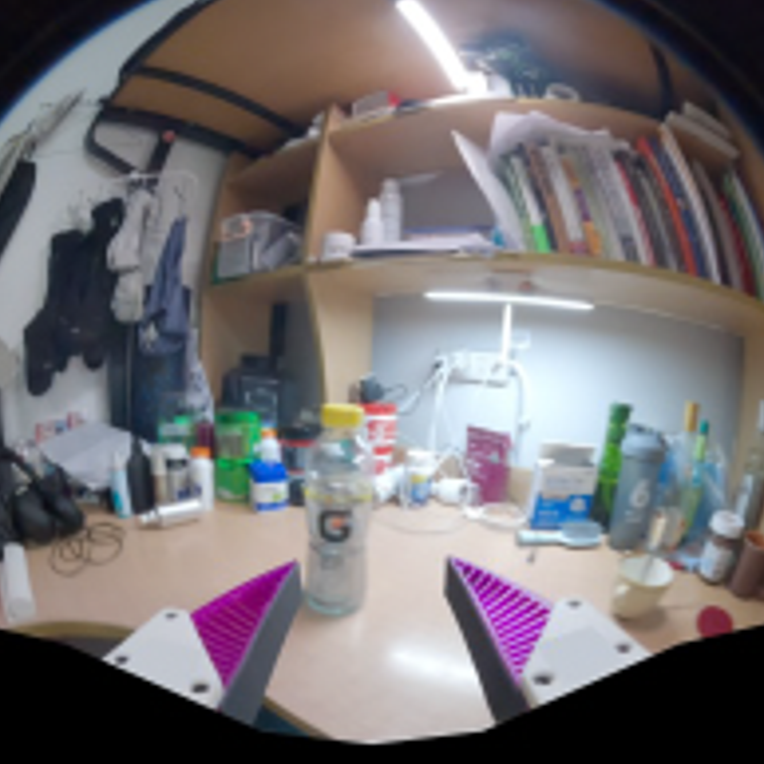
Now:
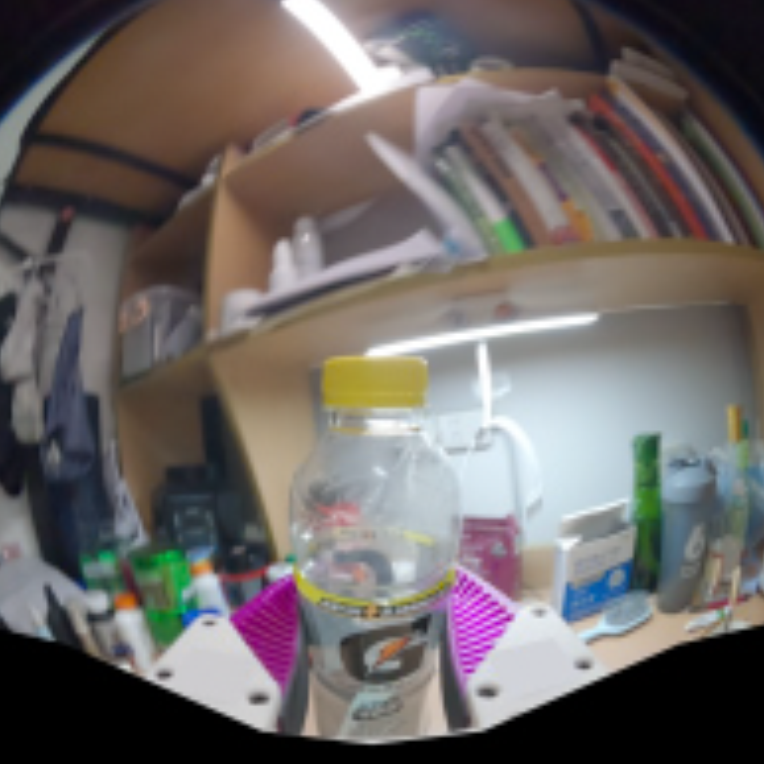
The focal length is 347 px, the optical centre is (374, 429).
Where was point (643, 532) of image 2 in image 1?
[605, 477]
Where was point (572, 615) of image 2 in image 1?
[537, 523]
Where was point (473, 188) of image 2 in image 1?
[524, 193]
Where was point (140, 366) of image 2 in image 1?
[237, 271]
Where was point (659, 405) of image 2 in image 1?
[648, 391]
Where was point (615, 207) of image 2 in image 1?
[627, 233]
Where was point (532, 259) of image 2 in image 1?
[551, 259]
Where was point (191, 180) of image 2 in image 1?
[297, 128]
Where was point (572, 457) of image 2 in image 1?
[567, 410]
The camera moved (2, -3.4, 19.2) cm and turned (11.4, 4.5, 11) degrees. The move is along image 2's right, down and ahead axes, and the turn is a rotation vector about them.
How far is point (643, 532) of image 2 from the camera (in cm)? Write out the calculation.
Same point in image 1: (605, 477)
Lens distortion: too large to triangulate
Depth ≈ 38.6 cm
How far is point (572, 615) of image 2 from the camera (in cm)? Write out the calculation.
Same point in image 1: (537, 523)
Lens distortion: too large to triangulate
Depth ≈ 38.4 cm
